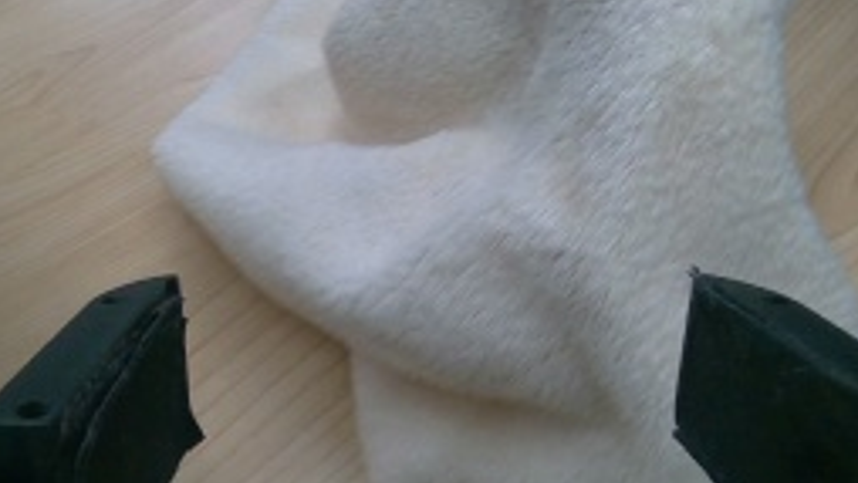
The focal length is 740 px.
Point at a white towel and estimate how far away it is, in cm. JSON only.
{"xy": [555, 214], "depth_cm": 16.2}
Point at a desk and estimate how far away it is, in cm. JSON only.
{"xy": [15, 96], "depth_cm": 30.9}
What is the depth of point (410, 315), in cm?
17.7
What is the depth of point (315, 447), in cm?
21.3
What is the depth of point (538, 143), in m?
0.17
